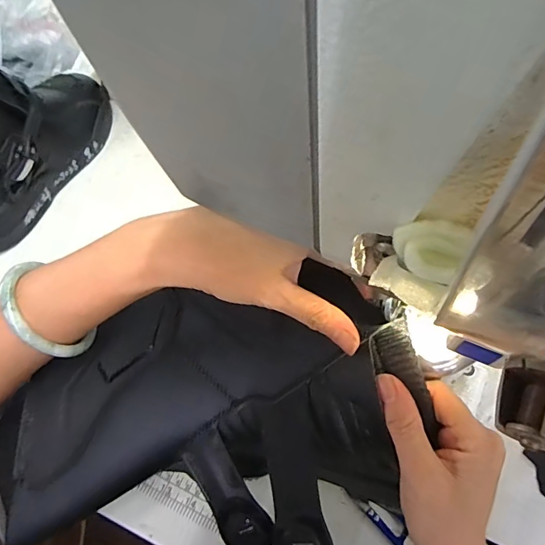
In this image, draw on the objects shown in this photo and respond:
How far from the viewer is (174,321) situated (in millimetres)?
305

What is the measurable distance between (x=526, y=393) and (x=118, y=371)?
0.253 metres

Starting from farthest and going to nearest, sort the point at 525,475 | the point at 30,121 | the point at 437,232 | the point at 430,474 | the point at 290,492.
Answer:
the point at 30,121 > the point at 525,475 > the point at 290,492 > the point at 430,474 > the point at 437,232

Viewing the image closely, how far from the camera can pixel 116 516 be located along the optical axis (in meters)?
0.378

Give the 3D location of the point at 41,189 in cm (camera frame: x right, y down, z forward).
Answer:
(-28.4, -10.1, 57.0)

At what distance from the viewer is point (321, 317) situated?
24.8 centimetres

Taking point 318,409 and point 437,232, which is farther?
point 318,409

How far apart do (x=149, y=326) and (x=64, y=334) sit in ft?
0.195

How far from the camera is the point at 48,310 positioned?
0.828 ft

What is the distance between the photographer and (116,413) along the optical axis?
0.290 meters

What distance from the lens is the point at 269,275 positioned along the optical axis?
25.2 cm

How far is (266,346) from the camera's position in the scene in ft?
0.908

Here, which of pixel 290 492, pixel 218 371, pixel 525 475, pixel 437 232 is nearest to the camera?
pixel 437 232

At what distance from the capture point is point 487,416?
39.6 centimetres

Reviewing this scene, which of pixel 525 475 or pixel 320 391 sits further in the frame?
pixel 525 475

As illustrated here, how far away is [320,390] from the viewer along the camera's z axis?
26.1 centimetres

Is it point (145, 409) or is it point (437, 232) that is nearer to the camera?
point (437, 232)

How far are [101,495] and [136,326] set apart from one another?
11.1cm

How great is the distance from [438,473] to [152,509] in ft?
0.897

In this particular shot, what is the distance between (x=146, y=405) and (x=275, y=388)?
0.090m

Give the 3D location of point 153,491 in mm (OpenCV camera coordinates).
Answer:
(-107, 199, 391)

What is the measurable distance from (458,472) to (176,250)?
7.55 inches

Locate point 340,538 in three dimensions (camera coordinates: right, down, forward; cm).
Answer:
(5.8, 22.7, 35.8)
